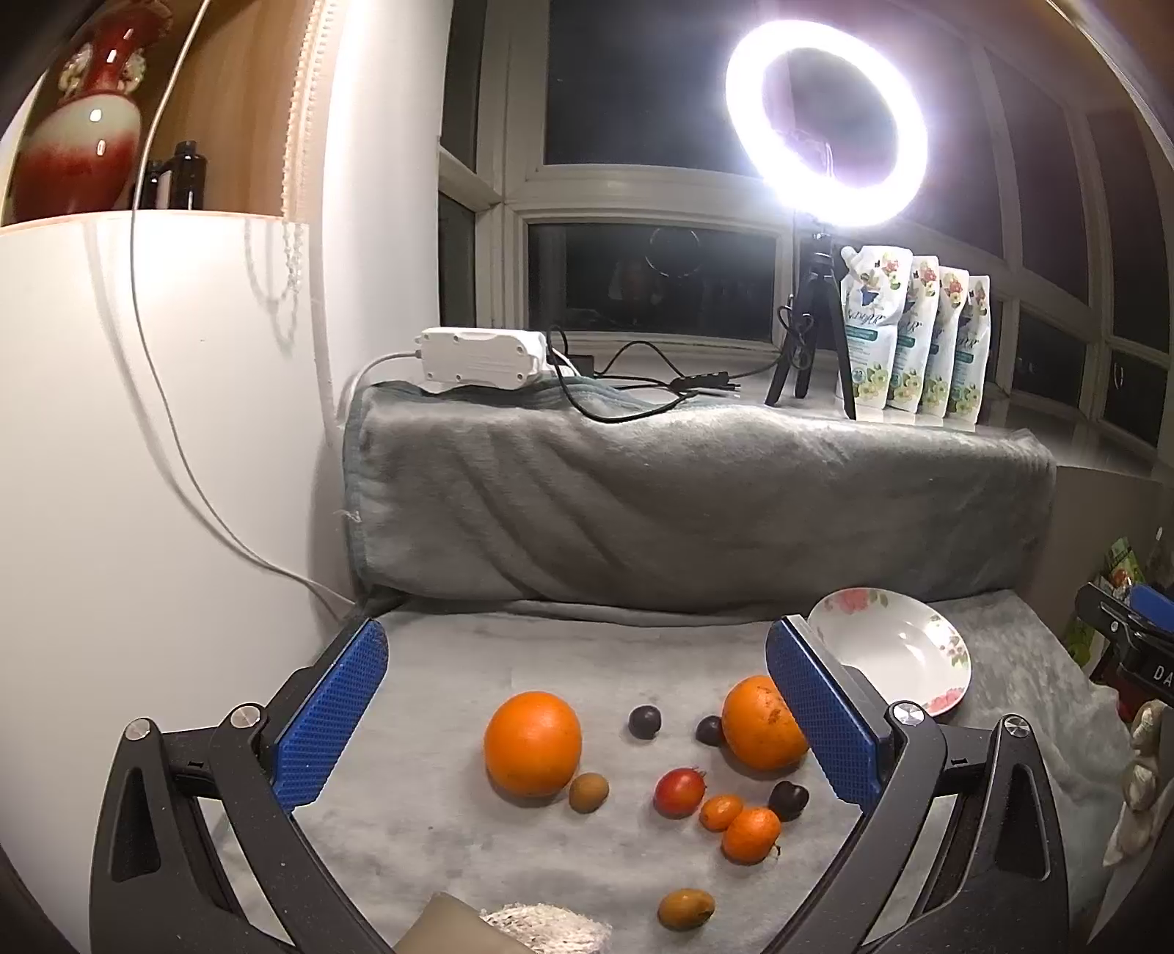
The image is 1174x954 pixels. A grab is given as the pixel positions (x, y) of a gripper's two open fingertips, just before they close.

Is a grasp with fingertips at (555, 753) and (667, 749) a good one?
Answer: No

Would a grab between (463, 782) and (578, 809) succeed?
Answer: No

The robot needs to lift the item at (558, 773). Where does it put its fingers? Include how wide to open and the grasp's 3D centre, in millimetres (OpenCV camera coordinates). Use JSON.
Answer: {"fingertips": [[470, 754], [597, 743]], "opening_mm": 85, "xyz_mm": [-29, 174, 262]}

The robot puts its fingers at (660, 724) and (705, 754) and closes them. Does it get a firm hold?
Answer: No

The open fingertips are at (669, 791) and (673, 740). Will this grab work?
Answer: No

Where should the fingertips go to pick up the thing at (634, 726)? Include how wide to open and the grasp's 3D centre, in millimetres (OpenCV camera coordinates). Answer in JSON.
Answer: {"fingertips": [[616, 720], [674, 728]], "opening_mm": 44, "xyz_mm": [50, 177, 301]}

